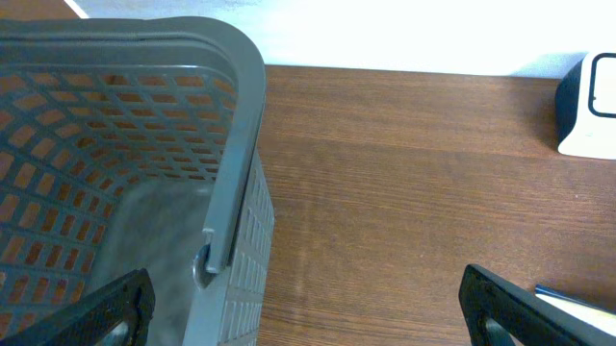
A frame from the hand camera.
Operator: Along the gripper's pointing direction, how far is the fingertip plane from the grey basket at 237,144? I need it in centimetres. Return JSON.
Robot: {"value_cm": 11.6}
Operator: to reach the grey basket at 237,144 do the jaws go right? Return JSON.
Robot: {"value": false}
